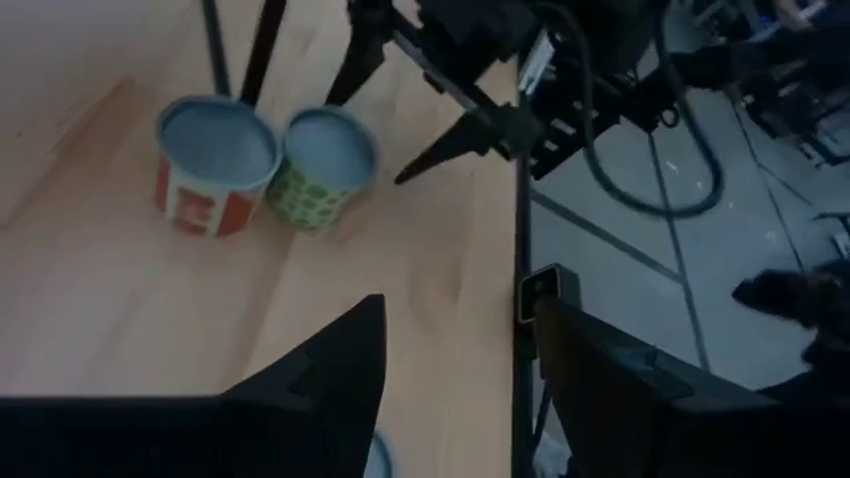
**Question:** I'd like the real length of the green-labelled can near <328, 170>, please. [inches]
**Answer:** My estimate is 3.3 inches.

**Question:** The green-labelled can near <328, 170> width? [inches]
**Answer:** I'd say 2.1 inches.

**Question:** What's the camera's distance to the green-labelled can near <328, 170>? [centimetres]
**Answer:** Estimated at 27.2 centimetres.

